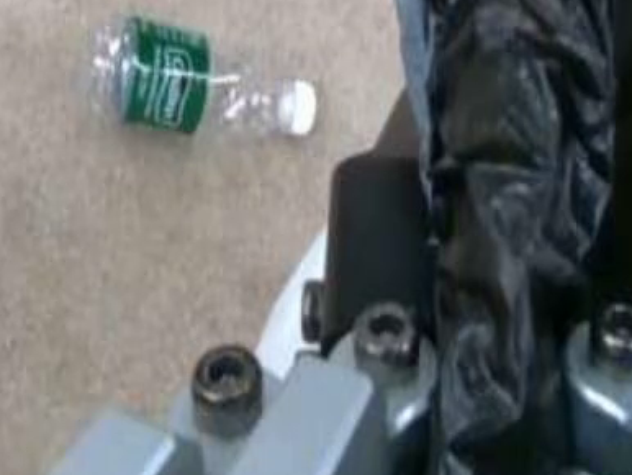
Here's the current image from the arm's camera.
### What is the distance between the spot at [156, 359] and the spot at [259, 105], measured point to point in inches?
Around 6.6 in.

### distance from camera to the spot at [176, 177] in inches?
Around 23.4 in.

### If you measured straight from the spot at [167, 187] to the spot at [176, 177] with a ruler, what would you get in inches?
Around 0.4 in.

### Please tell me the depth of the spot at [167, 187] as seen from the camera. In inches, please.
Around 23.1 in.

